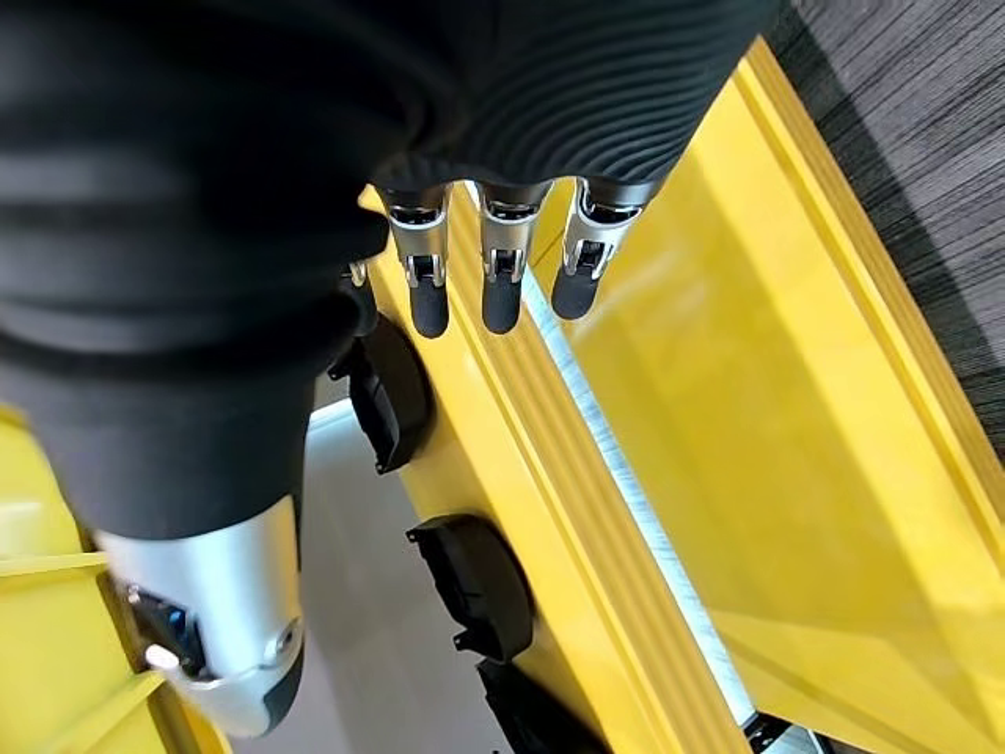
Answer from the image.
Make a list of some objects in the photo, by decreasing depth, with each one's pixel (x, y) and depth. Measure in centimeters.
1. yellow plastic bin: [820, 475], 52.7 cm
2. black plastic part: [501, 296], 17.5 cm
3. black plastic part: [429, 302], 17.4 cm
4. black plastic part: [572, 296], 16.4 cm
5. black plastic part: [280, 699], 8.0 cm

